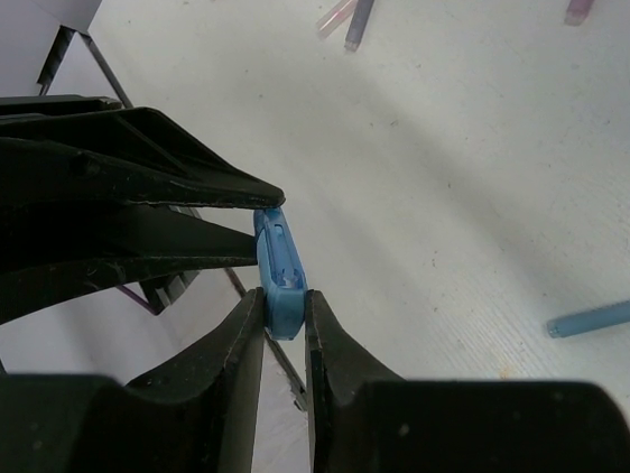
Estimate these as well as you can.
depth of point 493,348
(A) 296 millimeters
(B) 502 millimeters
A
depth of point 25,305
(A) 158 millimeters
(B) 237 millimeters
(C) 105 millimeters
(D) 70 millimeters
A
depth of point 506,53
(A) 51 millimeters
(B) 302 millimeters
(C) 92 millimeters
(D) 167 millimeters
B
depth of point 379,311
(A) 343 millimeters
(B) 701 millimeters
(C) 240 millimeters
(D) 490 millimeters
A
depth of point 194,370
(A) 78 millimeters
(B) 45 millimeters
A
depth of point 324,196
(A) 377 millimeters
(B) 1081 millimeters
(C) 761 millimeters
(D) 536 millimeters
A
